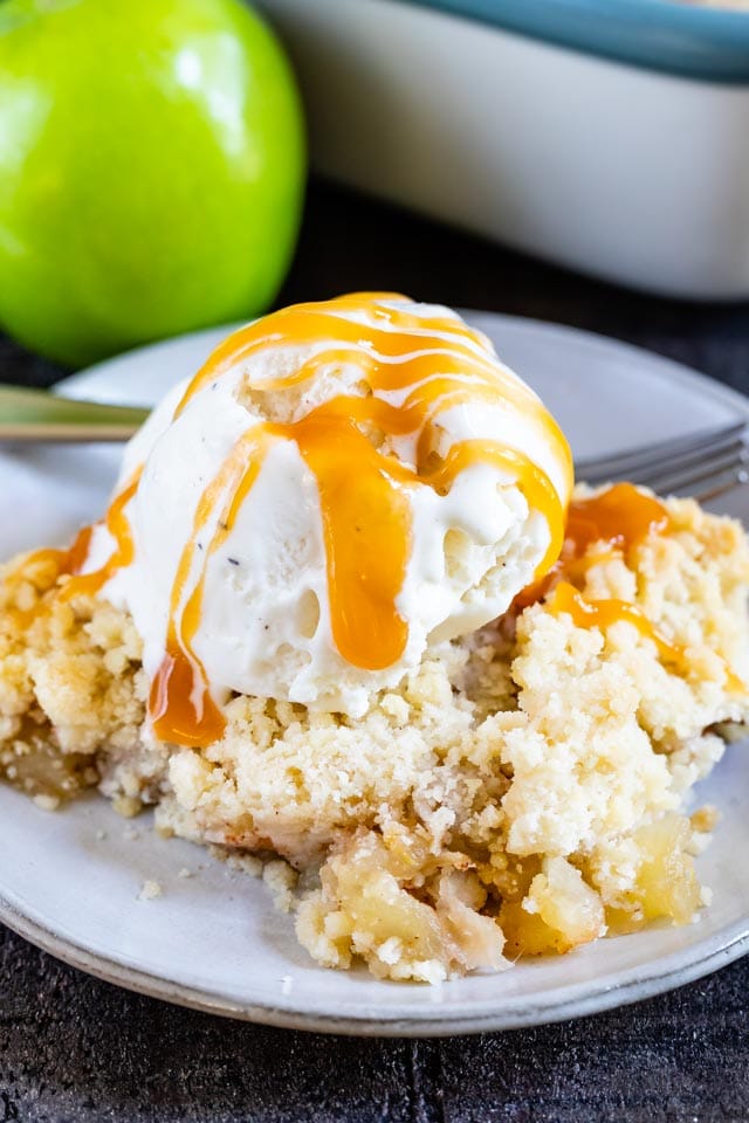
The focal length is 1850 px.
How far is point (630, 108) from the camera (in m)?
0.338
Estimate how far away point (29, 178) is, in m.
0.329
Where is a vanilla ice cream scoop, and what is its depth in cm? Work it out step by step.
Pixel: (327, 508)
Edges: (141, 631), (523, 385)
Size in pixels = sqrt((523 - 141)^2 + (631 - 385)^2) = 454 px
Physical size: about 6.3 cm
Distance = focal length * physical size / size in pixels = 1850 * 6.3 / 454 = 25.7 cm
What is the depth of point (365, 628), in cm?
25.1
